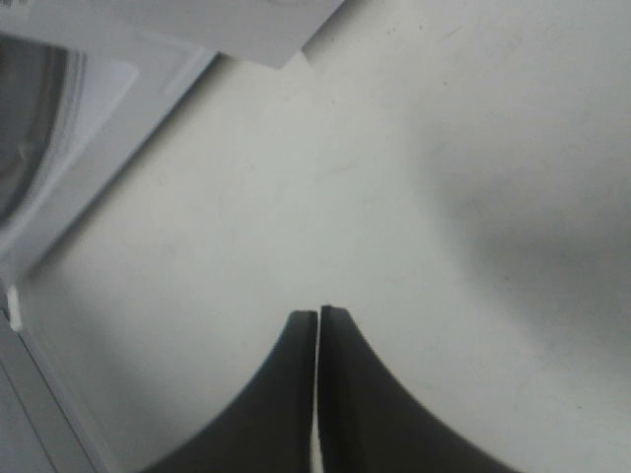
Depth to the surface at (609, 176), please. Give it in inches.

5.7 in

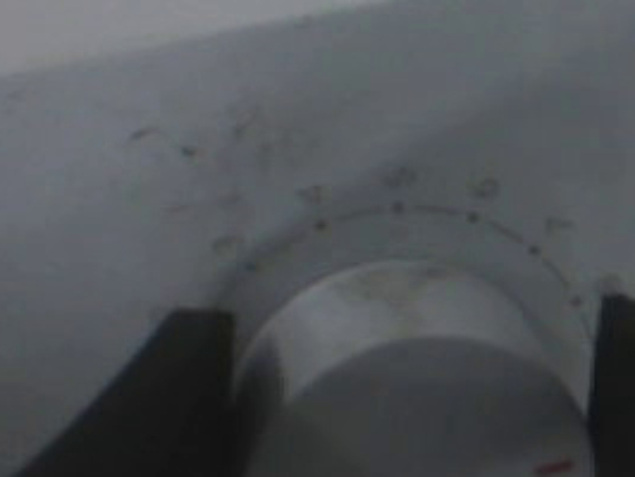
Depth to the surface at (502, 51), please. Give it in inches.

5.0 in

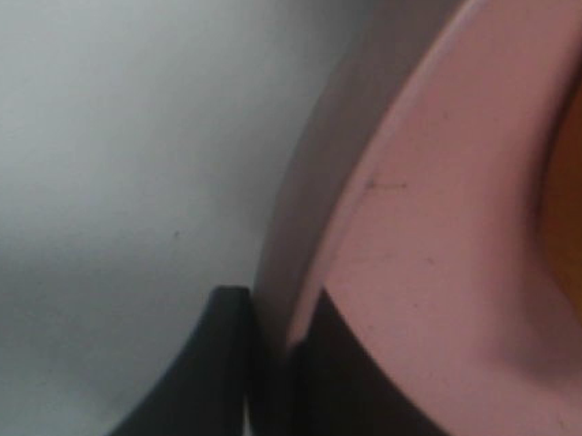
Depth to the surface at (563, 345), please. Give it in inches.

5.8 in

